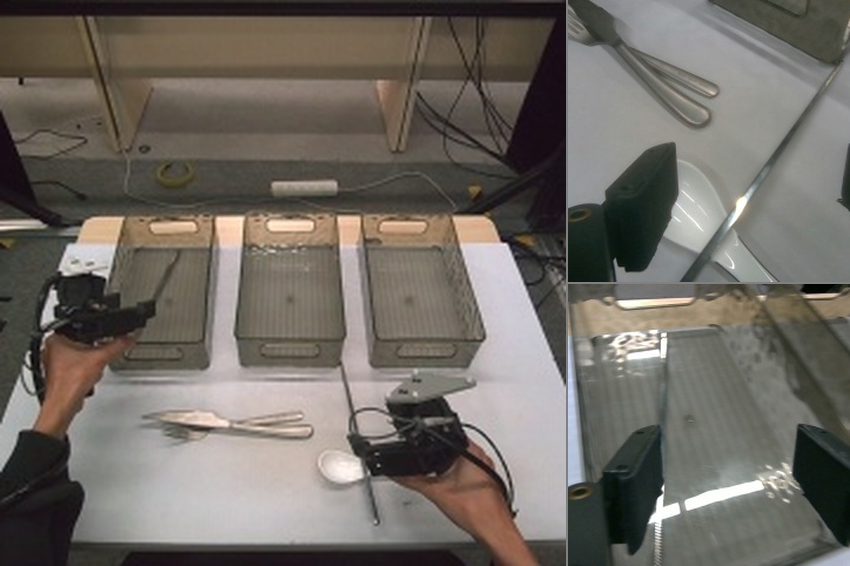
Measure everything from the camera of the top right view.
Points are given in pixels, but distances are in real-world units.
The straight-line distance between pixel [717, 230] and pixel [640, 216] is 0.096 m.
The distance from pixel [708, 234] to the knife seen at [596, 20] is 0.220 m.
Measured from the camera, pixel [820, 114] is 0.182 m away.
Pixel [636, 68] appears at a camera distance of 0.228 m.
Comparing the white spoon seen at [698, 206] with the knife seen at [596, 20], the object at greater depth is the knife.
